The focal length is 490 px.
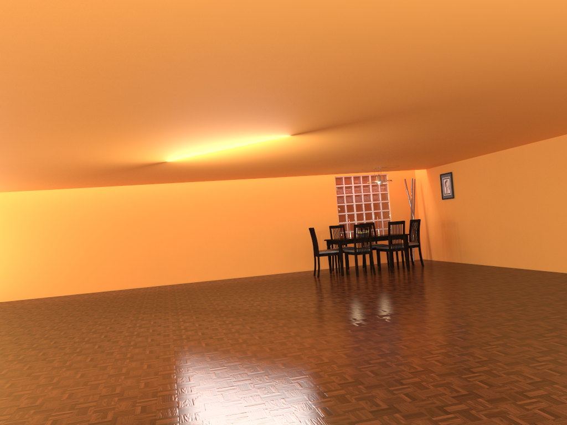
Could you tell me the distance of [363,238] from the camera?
25.6 feet

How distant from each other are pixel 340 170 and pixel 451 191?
6.54 ft

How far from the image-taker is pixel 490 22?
2.21 metres

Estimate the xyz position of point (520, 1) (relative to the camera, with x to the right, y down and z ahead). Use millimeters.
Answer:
(973, -864, 2014)

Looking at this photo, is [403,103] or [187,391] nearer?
[187,391]

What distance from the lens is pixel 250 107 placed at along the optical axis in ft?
11.2

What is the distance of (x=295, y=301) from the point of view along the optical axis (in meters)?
5.60

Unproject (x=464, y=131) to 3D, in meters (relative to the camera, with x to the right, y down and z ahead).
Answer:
(1.92, -0.86, 5.21)

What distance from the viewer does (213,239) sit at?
28.5 ft

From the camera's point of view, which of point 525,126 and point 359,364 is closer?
point 359,364

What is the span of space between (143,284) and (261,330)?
15.6 ft

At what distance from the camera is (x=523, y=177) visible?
6774 millimetres

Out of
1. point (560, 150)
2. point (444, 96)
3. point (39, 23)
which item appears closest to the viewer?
point (39, 23)

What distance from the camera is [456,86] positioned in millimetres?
3283

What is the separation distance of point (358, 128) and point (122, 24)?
115 inches

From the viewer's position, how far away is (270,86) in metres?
2.94

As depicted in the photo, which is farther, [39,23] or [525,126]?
[525,126]

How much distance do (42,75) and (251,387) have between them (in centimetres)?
196

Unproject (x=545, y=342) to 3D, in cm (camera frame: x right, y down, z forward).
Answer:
(167, 83, 314)

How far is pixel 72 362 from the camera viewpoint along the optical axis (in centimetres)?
358

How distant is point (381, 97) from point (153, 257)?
5.99 metres

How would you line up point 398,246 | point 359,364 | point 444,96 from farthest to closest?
point 398,246
point 444,96
point 359,364

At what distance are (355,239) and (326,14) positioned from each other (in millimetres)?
5792
